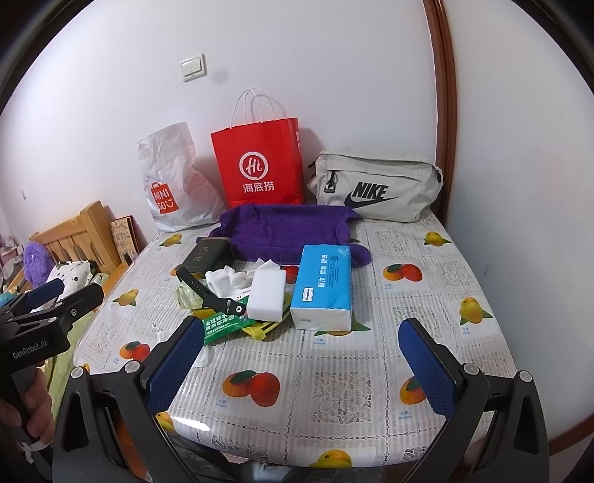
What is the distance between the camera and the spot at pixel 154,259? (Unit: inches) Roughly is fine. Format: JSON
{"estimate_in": 22}
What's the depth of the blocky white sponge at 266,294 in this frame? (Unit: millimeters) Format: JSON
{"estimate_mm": 331}
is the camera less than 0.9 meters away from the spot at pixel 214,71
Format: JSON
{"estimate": true}
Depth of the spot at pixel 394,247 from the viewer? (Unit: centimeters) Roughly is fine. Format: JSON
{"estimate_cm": 50}
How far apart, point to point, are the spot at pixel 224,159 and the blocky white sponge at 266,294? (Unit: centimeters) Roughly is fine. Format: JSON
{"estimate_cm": 45}
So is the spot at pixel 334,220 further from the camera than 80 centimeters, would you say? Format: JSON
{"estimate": false}
